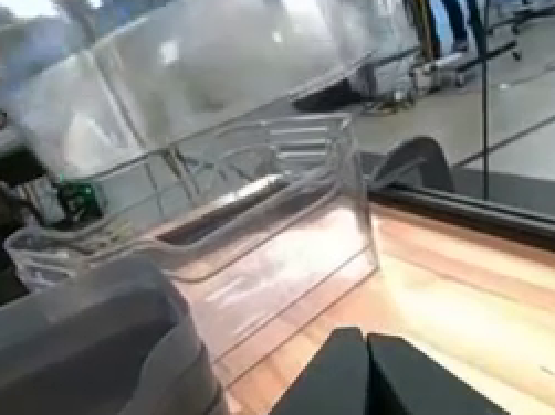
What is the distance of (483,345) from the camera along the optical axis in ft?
1.402

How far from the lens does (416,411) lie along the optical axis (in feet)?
0.248

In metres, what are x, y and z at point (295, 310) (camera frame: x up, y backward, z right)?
(-0.076, -0.528, 0.014)

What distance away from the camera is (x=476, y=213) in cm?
58.3

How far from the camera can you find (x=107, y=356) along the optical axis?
37.6cm

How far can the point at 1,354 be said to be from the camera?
14.38 inches

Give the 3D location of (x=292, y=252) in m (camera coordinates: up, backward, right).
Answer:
(-0.033, -0.523, 0.012)

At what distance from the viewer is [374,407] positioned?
0.276 ft

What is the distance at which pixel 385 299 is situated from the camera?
52.0 centimetres

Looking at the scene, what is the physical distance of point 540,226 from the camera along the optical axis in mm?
524

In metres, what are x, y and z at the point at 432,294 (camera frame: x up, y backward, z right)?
(-0.062, -0.506, 0.111)

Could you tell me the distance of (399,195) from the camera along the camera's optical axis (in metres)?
0.676
